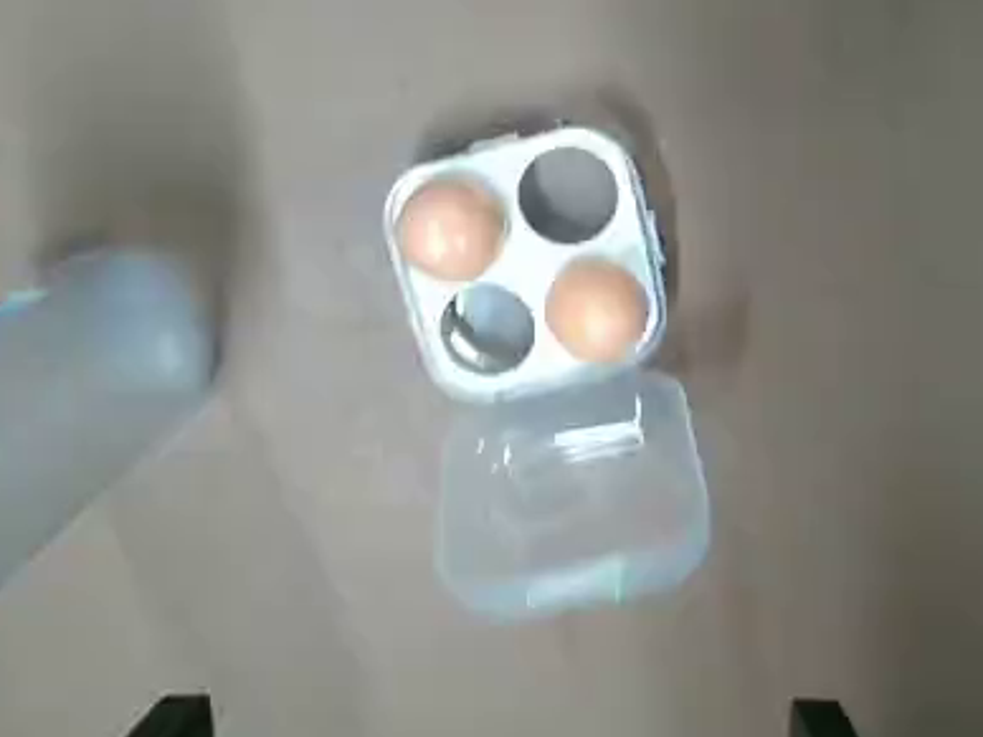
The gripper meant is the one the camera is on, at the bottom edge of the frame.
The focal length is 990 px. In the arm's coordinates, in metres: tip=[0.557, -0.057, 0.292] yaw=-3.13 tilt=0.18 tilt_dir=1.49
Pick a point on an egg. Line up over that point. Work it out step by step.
Egg: pixel (596, 307)
Spot straight below the gripper: (560, 328)
Offset right in the picture ~ 0.015 m
Offset up in the picture ~ 0.010 m
Picture right, in the arm's axes = (cos(yaw), sin(yaw)) = (cos(-3.13), sin(-3.13)) = (-1.000, -0.012)
Picture up, in the arm's axes = (-sin(yaw), cos(yaw)) = (0.012, -1.000)
Move = offset right * picture right + offset up * picture up = 0.015 * (-1.000, -0.012) + 0.010 * (0.012, -1.000) = (-0.015, -0.010) m
New position = tip + move = (0.557, -0.057) + (-0.015, -0.010) = (0.542, -0.067) m
Distance to move = sqrt((-0.015)**2 + (-0.010)**2) = 0.018 m
Lined up before the move (within 0.02 m)? 0.018 < 0.02, so yes
